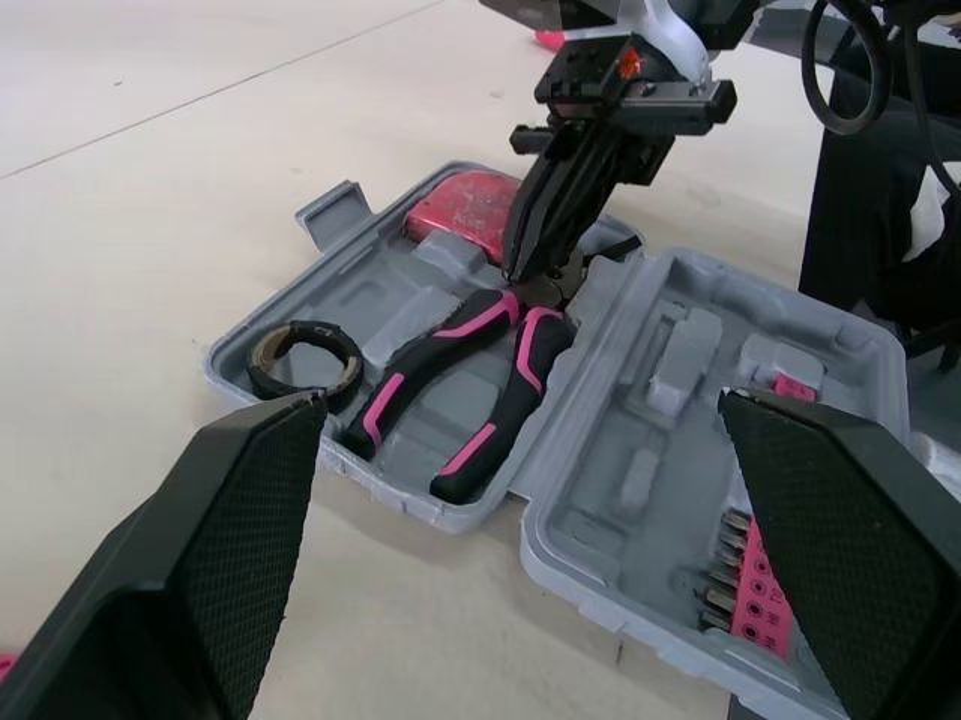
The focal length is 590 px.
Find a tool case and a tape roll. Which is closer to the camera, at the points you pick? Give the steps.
Tool case: pixel (601, 509), depth ≈ 20.3 cm
Tape roll: pixel (353, 362), depth ≈ 22.8 cm
Compare the depths: 20.3 < 22.8
Answer: tool case
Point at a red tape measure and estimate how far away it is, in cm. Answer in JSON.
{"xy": [467, 204], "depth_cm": 30.4}
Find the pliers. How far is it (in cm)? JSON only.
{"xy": [427, 356], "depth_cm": 23.2}
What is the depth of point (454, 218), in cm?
29.7
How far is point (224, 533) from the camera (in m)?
0.06
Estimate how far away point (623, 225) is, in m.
0.31
